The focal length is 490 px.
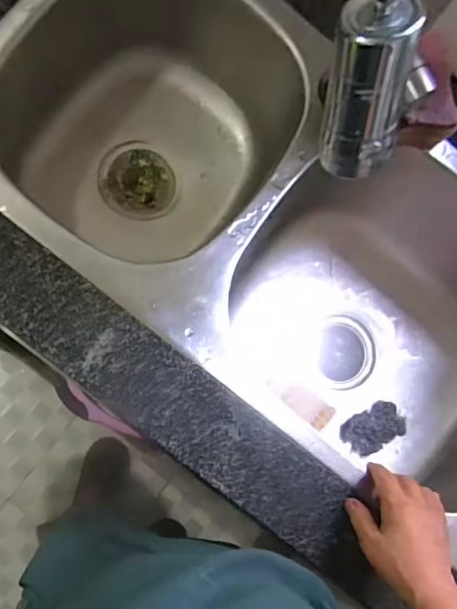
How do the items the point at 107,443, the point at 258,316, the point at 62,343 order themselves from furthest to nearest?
the point at 107,443 → the point at 258,316 → the point at 62,343

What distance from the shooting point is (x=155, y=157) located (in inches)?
30.14

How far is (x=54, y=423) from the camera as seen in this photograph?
1.177 metres

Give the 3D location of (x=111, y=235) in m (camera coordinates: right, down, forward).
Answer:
(-0.158, -0.081, 0.681)

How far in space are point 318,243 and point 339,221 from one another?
0.040 meters

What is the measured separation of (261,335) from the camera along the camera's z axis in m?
0.723

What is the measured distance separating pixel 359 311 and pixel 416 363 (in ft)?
0.372

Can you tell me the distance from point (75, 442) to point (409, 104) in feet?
3.212

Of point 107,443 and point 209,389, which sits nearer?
point 209,389

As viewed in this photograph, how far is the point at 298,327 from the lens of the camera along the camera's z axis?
758 millimetres

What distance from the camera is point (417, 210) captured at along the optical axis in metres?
0.736

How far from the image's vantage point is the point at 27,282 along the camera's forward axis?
0.503m

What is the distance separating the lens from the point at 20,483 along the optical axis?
1119 millimetres

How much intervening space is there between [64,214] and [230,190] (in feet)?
0.764

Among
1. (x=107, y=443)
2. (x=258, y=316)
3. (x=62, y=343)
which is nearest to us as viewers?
(x=62, y=343)

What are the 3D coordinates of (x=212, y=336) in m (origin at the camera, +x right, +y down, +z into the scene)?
(-0.019, 0.040, 0.537)

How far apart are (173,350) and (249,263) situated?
236 mm

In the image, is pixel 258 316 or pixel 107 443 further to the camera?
pixel 107 443

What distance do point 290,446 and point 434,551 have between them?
0.166 metres

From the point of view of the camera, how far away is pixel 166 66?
0.799m

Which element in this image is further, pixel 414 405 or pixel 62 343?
pixel 414 405

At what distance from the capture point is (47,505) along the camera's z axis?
1113mm

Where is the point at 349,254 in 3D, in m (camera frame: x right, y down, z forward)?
(0.173, -0.058, 0.806)
